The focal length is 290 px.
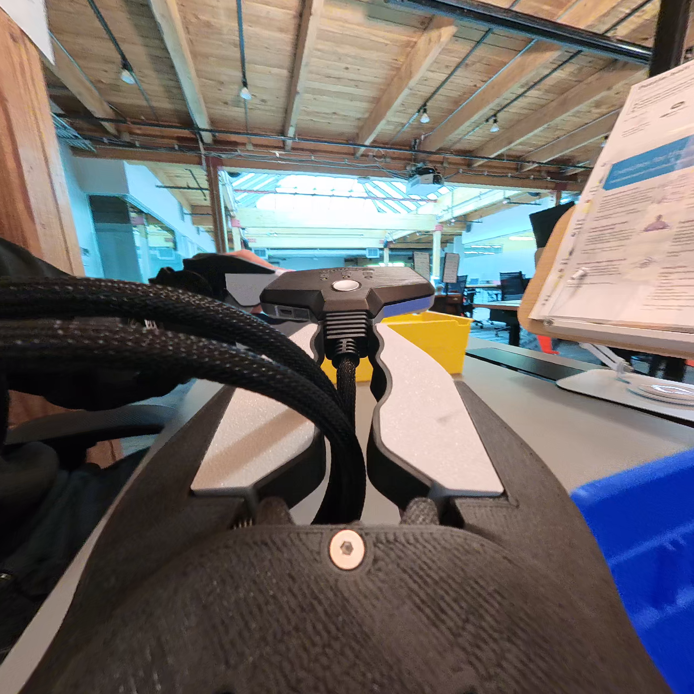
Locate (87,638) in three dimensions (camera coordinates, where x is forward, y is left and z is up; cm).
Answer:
(4.3, 3.9, -4.3)

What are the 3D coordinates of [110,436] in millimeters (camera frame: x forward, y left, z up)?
(433, 352, -134)

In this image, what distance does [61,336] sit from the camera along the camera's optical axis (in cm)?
4.9

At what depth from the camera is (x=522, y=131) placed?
475.3cm

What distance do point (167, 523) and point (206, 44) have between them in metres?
4.640

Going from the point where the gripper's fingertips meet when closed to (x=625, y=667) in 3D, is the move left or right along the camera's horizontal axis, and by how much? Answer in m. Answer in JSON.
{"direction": "right", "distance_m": 0.039}

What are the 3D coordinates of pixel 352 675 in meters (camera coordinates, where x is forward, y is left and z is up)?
(0.038, -0.001, -0.043)

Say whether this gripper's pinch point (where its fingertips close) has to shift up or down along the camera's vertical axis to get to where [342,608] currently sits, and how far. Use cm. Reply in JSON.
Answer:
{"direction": "down", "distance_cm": 4.7}

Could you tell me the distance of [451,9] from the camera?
2332mm

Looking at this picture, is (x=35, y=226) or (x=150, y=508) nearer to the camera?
(x=150, y=508)

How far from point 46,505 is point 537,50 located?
5011mm

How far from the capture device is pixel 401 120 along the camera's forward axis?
4.600 metres

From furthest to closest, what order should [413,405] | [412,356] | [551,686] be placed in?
1. [412,356]
2. [413,405]
3. [551,686]

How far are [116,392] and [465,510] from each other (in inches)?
18.58

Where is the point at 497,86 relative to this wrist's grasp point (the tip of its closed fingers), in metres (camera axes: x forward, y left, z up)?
(3.538, -1.904, 3.290)

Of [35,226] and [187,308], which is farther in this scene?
[35,226]

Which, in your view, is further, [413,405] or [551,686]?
[413,405]

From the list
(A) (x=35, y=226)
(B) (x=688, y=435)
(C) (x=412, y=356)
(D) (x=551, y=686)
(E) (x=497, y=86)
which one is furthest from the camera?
(E) (x=497, y=86)

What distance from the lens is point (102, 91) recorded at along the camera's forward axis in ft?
11.980

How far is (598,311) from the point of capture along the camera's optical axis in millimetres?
383

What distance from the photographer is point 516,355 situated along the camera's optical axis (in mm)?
671

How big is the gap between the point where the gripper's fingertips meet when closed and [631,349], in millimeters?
405

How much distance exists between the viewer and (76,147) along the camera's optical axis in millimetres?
4125

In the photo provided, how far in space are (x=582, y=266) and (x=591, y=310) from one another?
0.278 ft

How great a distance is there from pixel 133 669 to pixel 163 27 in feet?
13.555

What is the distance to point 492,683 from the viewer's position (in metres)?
0.037

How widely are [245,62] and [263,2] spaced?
0.788 metres
